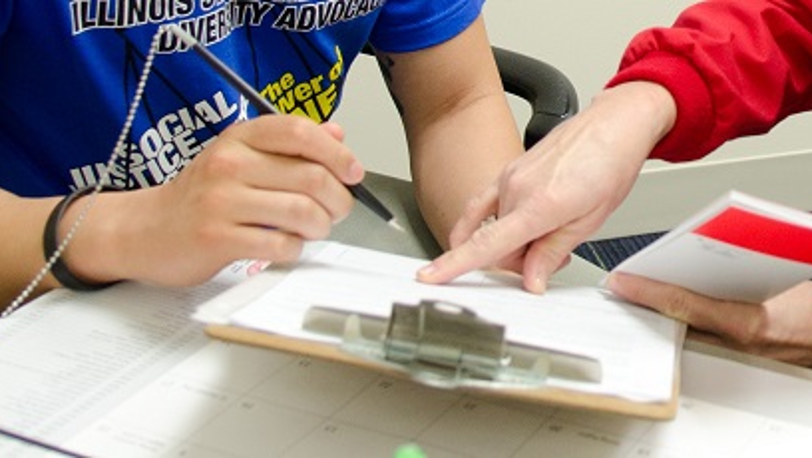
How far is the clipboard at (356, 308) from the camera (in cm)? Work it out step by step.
Opposite edges: (192, 314), (677, 397)
Physical span ≈ 23.6 cm
Span in pixels = sqrt((677 - 192)^2 + (397 - 314)^2) = 492 px
Focal length ≈ 1260 px
Distance from the camera = focal length * physical span / span in pixels = 1260 * 23.6 / 492 = 60.4 cm
